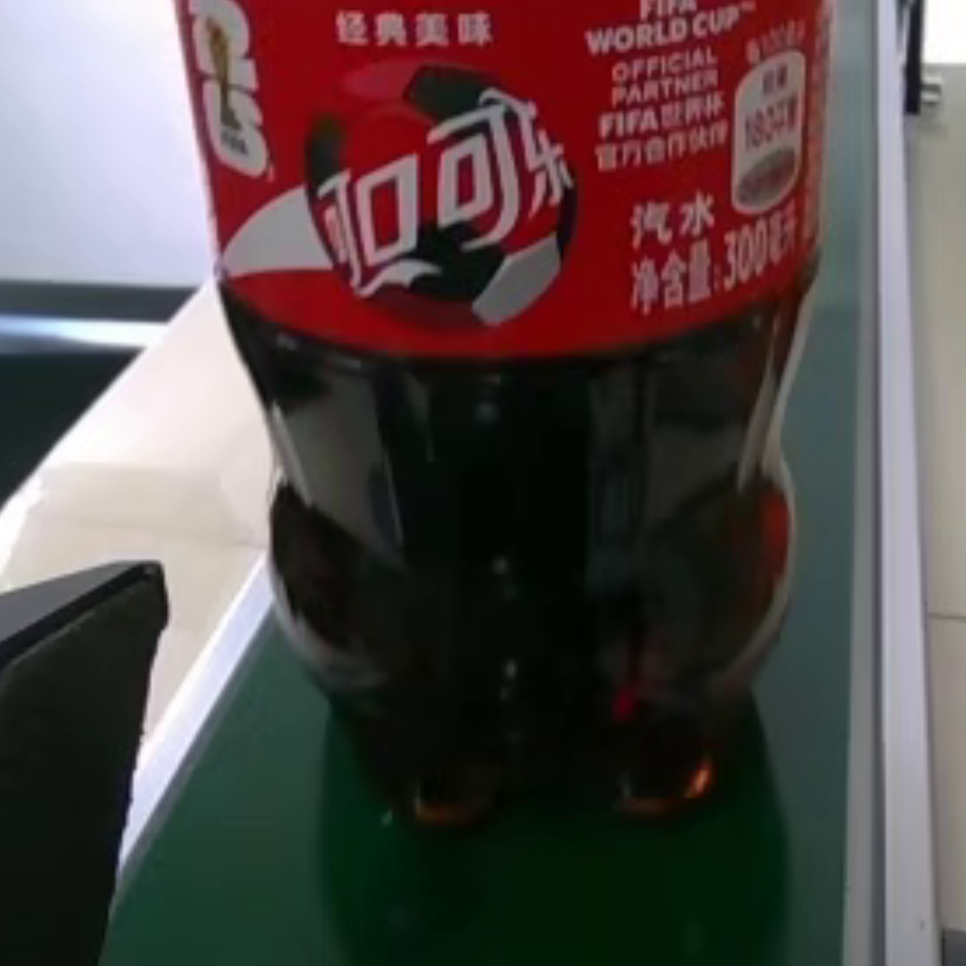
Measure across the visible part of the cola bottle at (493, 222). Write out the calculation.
Actual size ≈ 5.6 cm
Opposite edges: (215, 222), (817, 222)
Size in the image = 817 - 215 = 602 px
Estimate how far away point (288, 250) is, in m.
0.122
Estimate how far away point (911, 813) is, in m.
0.155
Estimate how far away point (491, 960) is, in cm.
14.0
